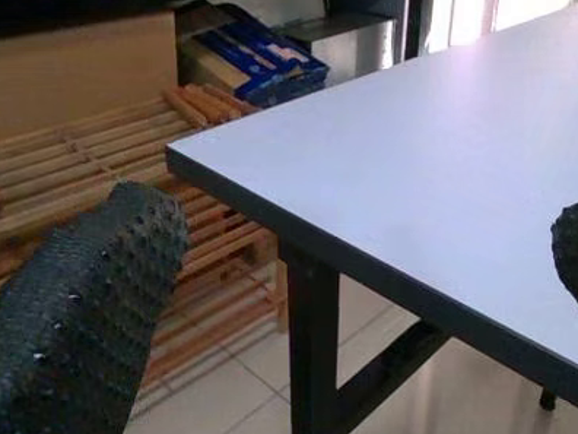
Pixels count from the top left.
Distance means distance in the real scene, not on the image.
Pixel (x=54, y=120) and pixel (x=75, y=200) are 29.2 cm apart.
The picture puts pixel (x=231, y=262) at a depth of 130.7 cm.
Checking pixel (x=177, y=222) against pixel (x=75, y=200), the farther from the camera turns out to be pixel (x=75, y=200).
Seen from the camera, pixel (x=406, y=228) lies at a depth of 28.3 cm.
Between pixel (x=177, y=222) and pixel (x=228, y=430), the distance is 100.9 cm.
